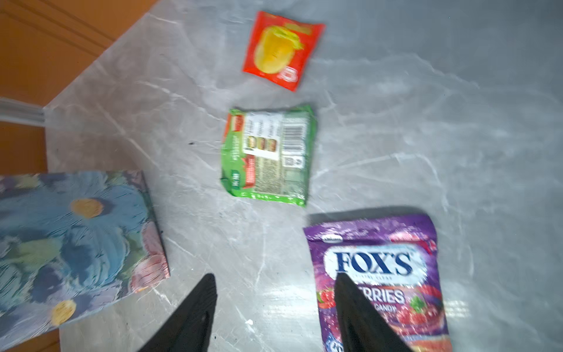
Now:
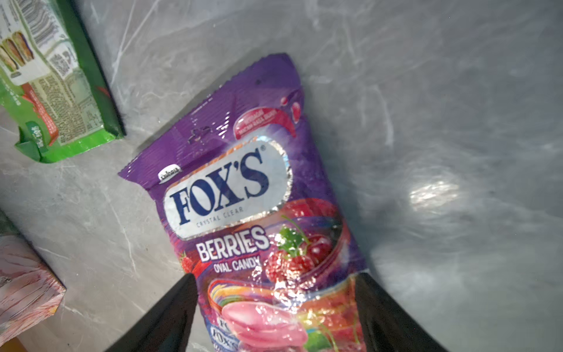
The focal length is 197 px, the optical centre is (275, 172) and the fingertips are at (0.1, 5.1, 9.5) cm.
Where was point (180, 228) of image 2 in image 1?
[335, 272]
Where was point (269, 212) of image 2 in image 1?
[408, 285]
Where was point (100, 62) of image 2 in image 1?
[310, 167]
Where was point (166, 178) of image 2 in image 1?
[329, 240]
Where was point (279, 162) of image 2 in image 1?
[420, 264]
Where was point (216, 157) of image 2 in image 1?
[376, 245]
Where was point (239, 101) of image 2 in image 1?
[400, 226]
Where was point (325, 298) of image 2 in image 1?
[428, 341]
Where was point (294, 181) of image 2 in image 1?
[427, 276]
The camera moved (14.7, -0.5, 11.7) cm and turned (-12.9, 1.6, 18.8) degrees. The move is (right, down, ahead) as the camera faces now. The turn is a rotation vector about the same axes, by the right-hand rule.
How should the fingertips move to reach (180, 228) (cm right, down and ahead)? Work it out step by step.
In image 1: (335, 272)
Lens distortion: small
With the camera's turn undone = (335, 272) rotated by (12.9, -1.6, -18.8) degrees = (345, 200)
Disparity in x = 345 - 180 = 165 px
Pixels from centre = 345 - 275 = 70 px
Depth = (focal length * move right - pixels from centre * move ahead) / disparity = (197 * 14.7 - 70 * 11.7) / 165 = (2895.9 - 819) / 165 = 2076.9 / 165 = 12.6 cm
Right of the camera ≈ -6.1 cm
Down from the camera ≈ 3.3 cm
Offset = (right, down, depth) - fingertips = (-6.1, 3.3, 12.6) - (0.1, 5.1, 9.5) = (-6.2, -1.8, 3.1) cm
Would closing now pinch that exact spot? no
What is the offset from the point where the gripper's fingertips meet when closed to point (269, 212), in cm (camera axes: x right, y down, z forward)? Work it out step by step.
In image 1: (408, 285)
Lens distortion: small
With the camera's turn undone = (408, 285) rotated by (12.9, -1.6, -18.8) degrees = (411, 189)
Disparity in x = 411 - 269 = 142 px
Pixels from centre = 411 - 275 = 136 px
Depth = (focal length * move right - pixels from centre * move ahead) / disparity = (197 * 14.7 - 136 * 11.7) / 142 = (2895.9 - 1591.2) / 142 = 1304.7 / 142 = 9.2 cm
Right of the camera ≈ -0.3 cm
Down from the camera ≈ 1.7 cm
Offset = (right, down, depth) - fingertips = (-0.3, 1.7, 9.2) - (0.1, 5.1, 9.5) = (-0.4, -3.4, -0.3) cm
Would closing now pinch that exact spot? no
